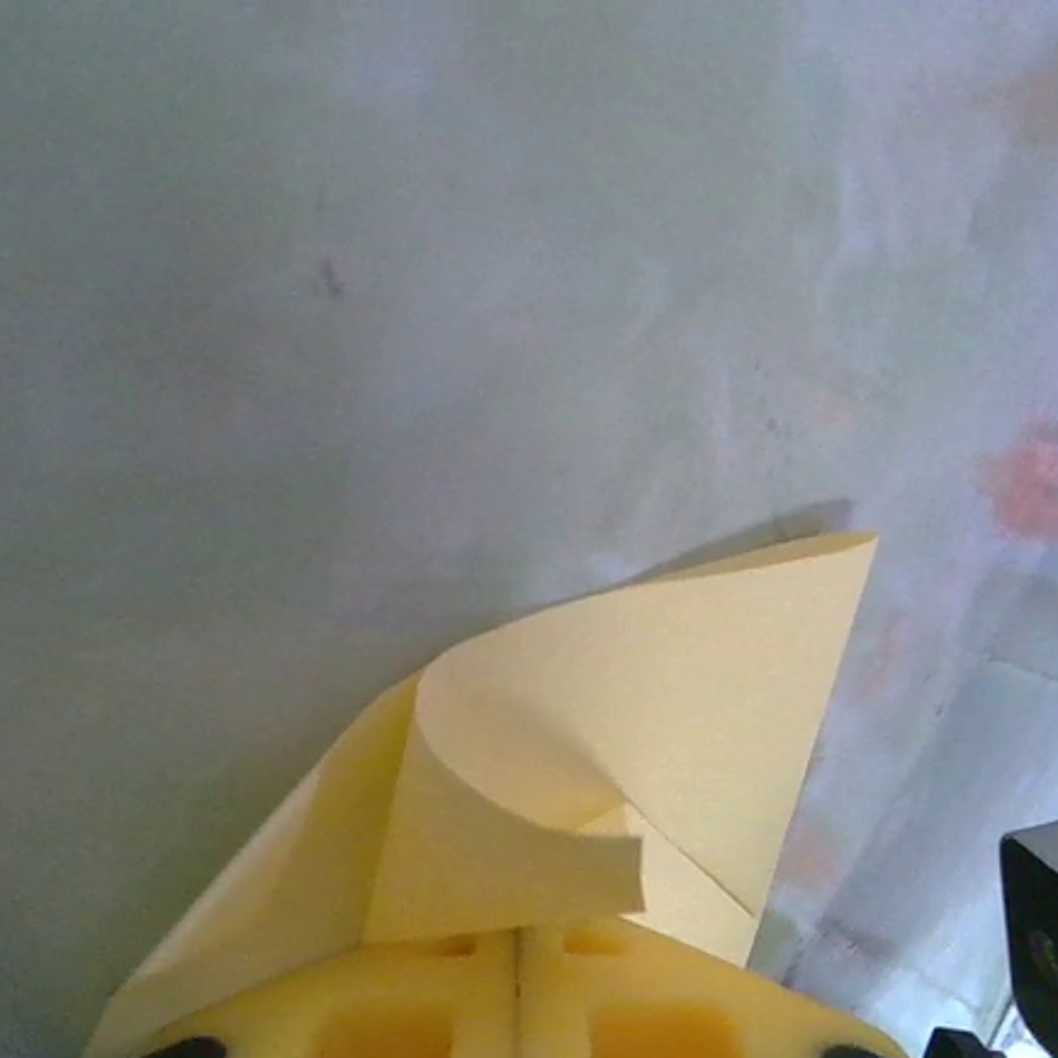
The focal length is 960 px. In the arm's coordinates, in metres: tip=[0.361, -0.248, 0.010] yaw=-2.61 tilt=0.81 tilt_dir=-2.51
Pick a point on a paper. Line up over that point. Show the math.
Paper: pixel (701, 679)
Where the gripper would land: (516, 881)
Error right in the picture: about 0.025 m
Error up in the picture: about 0.014 m
Picture right, in the arm's axes = (cos(yaw), sin(yaw)) = (cos(-2.61), sin(-2.61)) = (-0.862, -0.507)
Picture up, in the arm's axes = (-sin(yaw), cos(yaw)) = (0.507, -0.862)
Move = error right * picture right + error up * picture up = 0.025 * (-0.862, -0.507) + 0.014 * (0.507, -0.862) = (-0.014, -0.025) m
New position = tip + move = (0.361, -0.248) + (-0.014, -0.025) = (0.347, -0.273) m
Distance to move = sqrt((-0.014)^2 + (-0.025)^2) = 0.029 m
Lined up already (within 0.02 m)? 0.029 >= 0.02, so no
